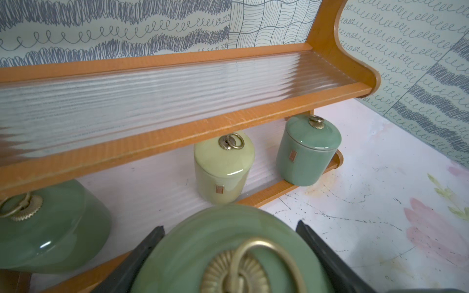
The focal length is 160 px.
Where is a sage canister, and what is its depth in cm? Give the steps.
Location: (311, 138)
Endpoints: (288, 182), (321, 117)
Size in the image = sqrt((321 - 288)**2 + (182 - 117)**2) = 73 px
Real size ~ 10.7 cm
Depth = focal length * real size / size in the image = 160 * 10.7 / 73 = 23.5 cm
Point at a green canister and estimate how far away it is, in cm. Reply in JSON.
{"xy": [54, 221], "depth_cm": 14.6}
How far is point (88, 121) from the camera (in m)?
0.144
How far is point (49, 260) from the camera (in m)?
0.149
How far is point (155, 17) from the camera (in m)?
0.287
